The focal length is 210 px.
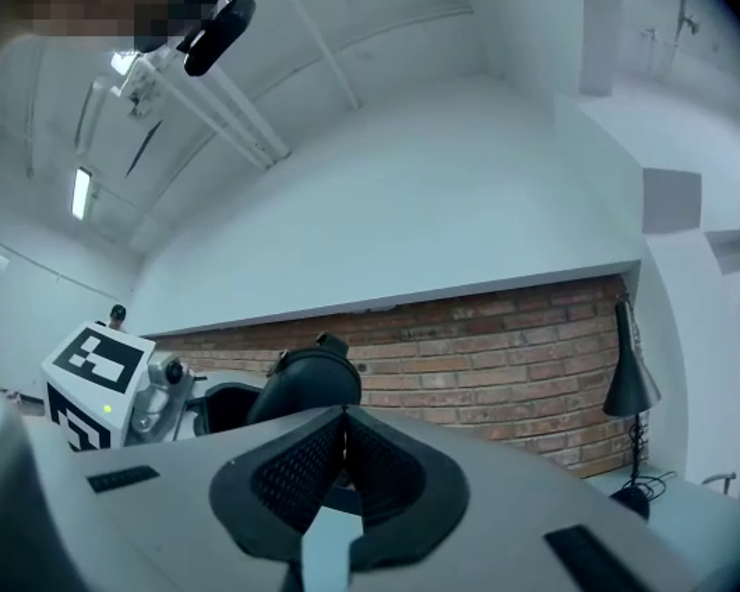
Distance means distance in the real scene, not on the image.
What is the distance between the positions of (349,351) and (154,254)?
316.9 centimetres

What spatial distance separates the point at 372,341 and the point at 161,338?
89.73 inches

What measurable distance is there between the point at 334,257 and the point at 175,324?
1424mm

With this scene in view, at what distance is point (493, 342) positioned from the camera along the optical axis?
2.064 ft

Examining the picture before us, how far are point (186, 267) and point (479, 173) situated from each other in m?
2.09

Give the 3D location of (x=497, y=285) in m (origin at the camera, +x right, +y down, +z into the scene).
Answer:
(0.399, -0.036, 0.616)

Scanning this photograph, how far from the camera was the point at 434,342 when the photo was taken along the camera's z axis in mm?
696

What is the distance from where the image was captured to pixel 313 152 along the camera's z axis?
1.23 metres

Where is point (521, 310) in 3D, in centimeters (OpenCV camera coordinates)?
(50.1, 4.2, 62.6)

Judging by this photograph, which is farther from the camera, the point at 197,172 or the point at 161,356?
the point at 197,172

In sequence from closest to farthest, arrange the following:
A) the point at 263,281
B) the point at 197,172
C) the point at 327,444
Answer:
the point at 327,444
the point at 263,281
the point at 197,172

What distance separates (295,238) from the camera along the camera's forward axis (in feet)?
3.22

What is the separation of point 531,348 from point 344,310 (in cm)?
65.7

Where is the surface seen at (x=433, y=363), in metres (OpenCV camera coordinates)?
(0.214, 0.223, 0.673)

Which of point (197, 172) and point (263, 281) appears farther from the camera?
point (197, 172)

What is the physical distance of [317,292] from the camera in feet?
2.69

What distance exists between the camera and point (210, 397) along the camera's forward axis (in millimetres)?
136

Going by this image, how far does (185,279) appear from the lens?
133.9cm

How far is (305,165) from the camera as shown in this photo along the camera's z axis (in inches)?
47.36

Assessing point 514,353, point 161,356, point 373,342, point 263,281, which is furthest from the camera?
point 263,281

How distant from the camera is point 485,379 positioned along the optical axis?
0.60 metres

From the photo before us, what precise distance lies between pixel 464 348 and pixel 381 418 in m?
0.65
